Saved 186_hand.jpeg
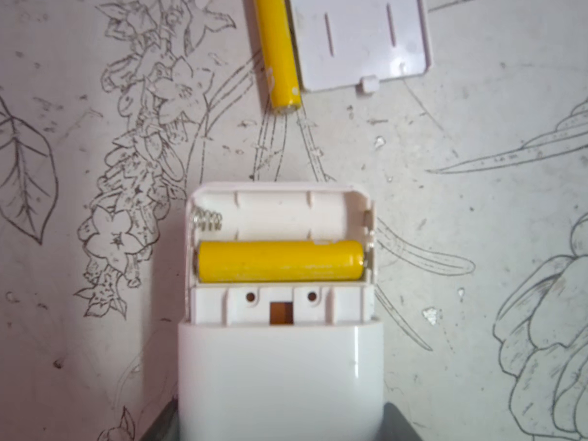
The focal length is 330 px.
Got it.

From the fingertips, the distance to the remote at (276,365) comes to 26 mm.
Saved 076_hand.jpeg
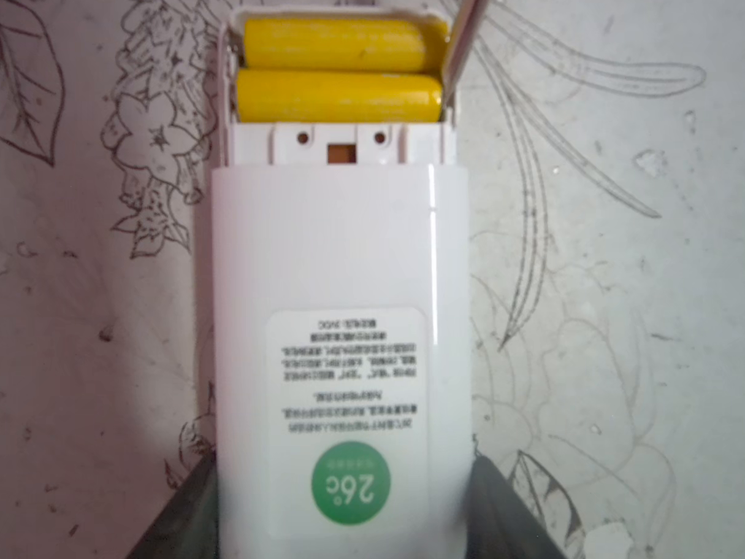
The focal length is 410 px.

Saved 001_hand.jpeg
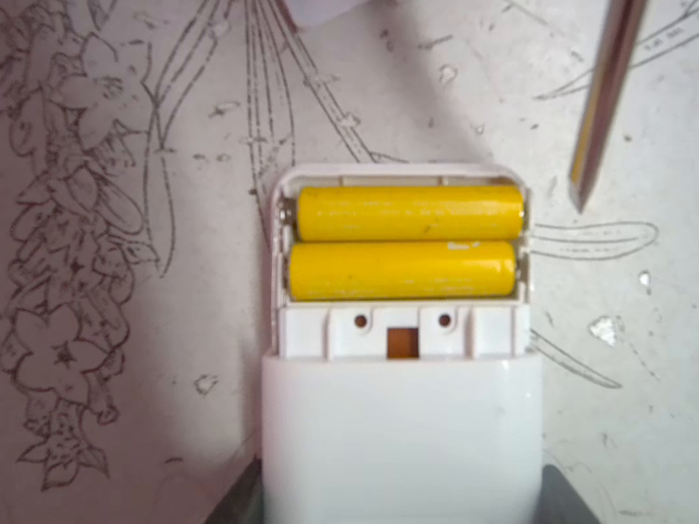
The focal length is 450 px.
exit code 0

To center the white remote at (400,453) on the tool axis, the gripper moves 1 mm right and 19 mm up.
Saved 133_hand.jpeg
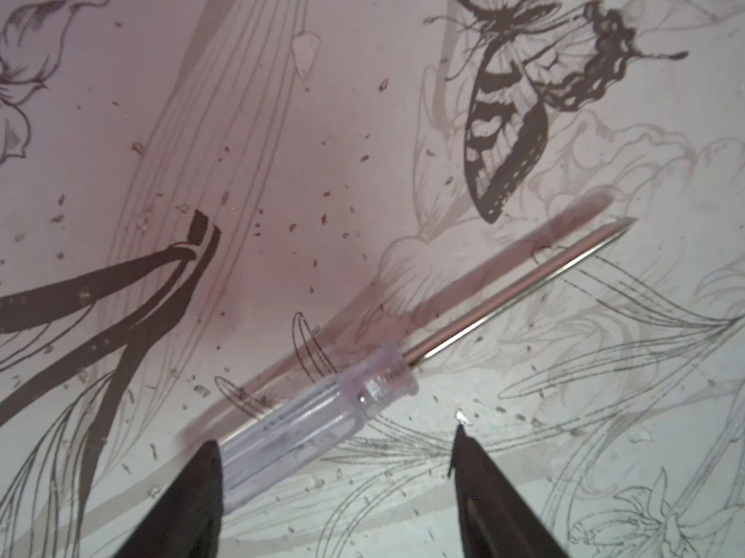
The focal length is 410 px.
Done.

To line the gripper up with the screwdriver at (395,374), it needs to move 19 mm right.
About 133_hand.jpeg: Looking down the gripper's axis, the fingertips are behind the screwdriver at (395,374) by 29 mm.
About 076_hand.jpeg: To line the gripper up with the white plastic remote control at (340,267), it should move 0 mm left and 47 mm up.
